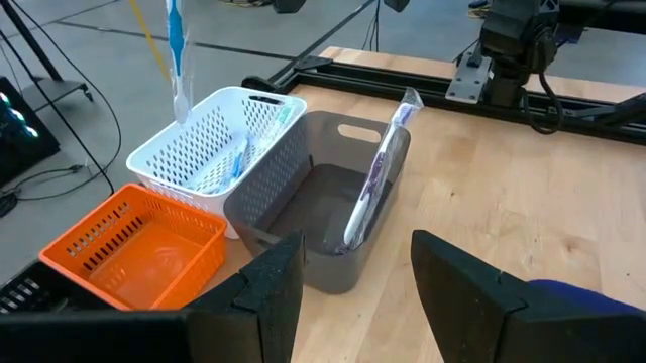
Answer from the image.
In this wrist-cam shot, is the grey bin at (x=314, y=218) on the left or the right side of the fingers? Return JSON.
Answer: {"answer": "left"}
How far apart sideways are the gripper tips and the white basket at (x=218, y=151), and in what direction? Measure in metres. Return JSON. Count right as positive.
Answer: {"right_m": -0.17}
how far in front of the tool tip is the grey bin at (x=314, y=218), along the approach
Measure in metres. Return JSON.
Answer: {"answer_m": 0.26}
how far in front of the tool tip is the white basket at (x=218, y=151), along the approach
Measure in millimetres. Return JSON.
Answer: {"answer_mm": 372}
